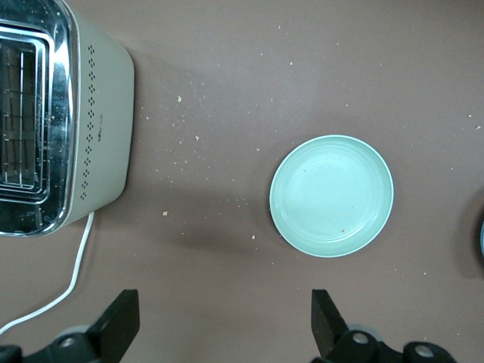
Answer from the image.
Prompt: Where is the toaster seen at (68, 76) left-right relative to the gripper fingers, and how far (m)?
Response: 0.155 to the left

Prompt: Where do I need to move, side to side and up and down, to be pointing at the pale mint-green plate seen at (331, 196) (m)?
Response: 0.153 to the right, then 0.015 up

Prompt: The pale mint-green plate seen at (331, 196): how far in front of the fingers, along the direction the hand points (m)? Number only.
Response: 0.322

Prompt: From the tips of the fingers, how far forward along the approach axis is the toaster seen at (68, 76) (m)? Number only.
Response: 0.123

